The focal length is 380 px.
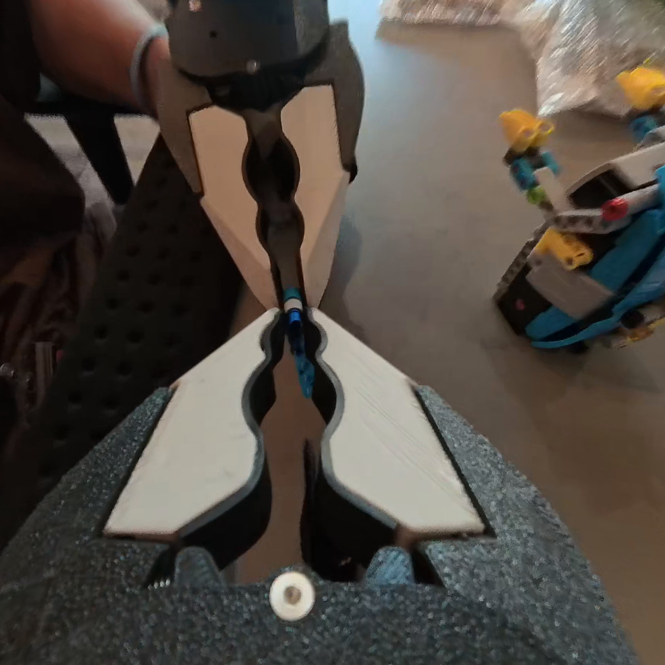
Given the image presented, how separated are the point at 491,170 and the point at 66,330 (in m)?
0.378

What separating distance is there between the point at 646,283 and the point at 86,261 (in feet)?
1.385

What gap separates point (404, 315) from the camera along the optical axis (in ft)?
0.854

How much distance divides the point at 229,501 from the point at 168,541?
0.011 m

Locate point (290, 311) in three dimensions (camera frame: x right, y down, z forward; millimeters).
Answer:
(-18, -8, 149)

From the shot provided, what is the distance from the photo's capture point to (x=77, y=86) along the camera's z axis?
0.330m

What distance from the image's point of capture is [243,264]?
0.160m

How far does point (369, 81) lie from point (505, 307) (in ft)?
0.821

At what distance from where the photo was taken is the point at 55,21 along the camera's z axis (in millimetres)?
294

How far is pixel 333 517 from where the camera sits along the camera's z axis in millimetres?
71

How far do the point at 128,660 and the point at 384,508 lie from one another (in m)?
0.042

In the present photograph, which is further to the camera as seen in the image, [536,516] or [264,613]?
[536,516]

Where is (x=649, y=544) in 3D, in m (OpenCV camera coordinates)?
(0.156, 0.106, 0.202)

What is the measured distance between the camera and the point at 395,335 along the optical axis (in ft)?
0.833

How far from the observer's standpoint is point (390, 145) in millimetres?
330

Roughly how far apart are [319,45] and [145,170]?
0.186 metres

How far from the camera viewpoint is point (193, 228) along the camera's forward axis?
0.266m

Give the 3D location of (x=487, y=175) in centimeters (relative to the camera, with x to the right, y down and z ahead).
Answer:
(11.5, -11.9, 31.3)

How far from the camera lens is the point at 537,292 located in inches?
8.82
